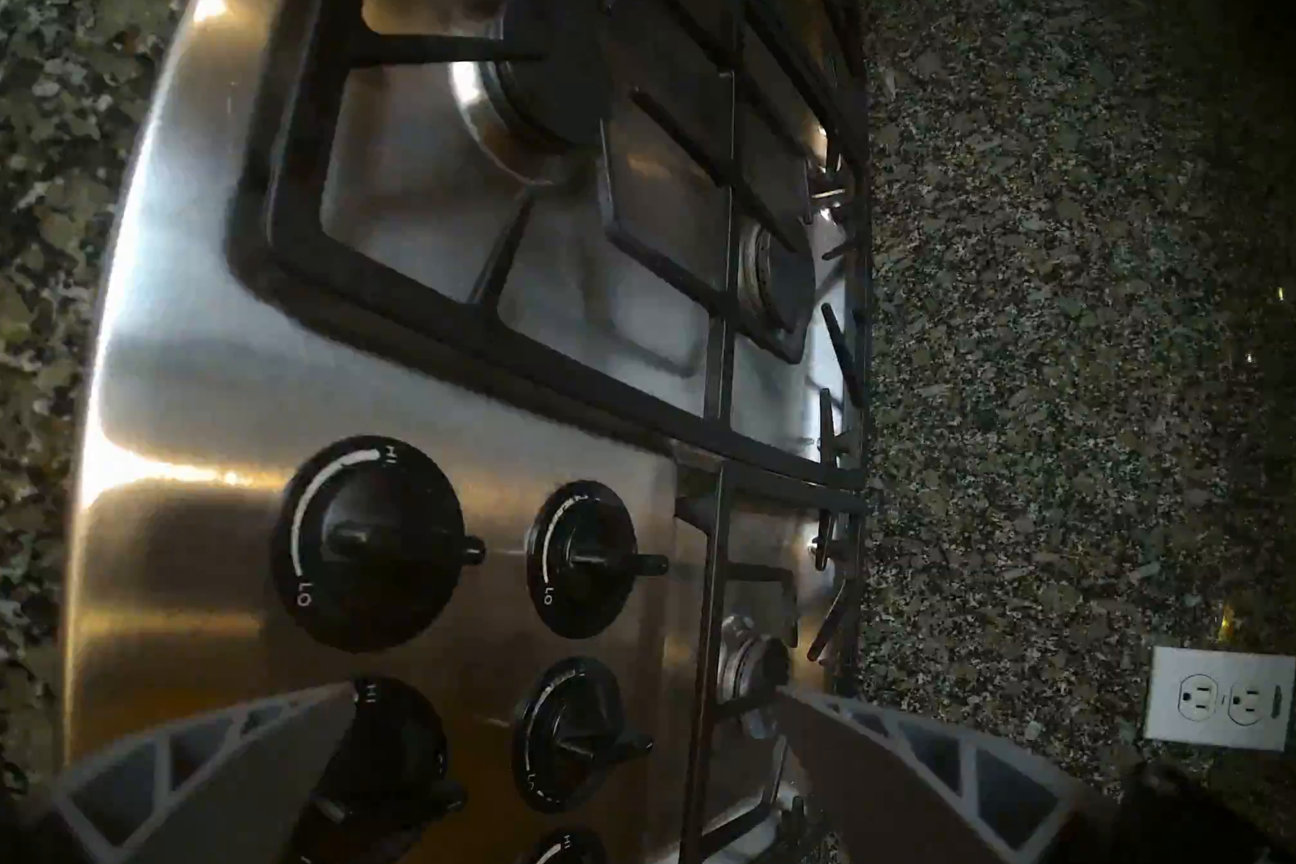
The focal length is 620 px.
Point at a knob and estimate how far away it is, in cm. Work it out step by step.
Pixel: (377, 556)
Opposite edges: (301, 627), (434, 461)
Size in the image = sqrt((434 - 301)^2 + (627 - 461)^2) = 213 px
Real size: about 6.7 cm
Distance = focal length * real size / size in the image = 620 * 6.7 / 213 = 19.5 cm
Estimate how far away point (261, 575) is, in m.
0.171
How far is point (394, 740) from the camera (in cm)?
19.8
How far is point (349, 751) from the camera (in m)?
0.186
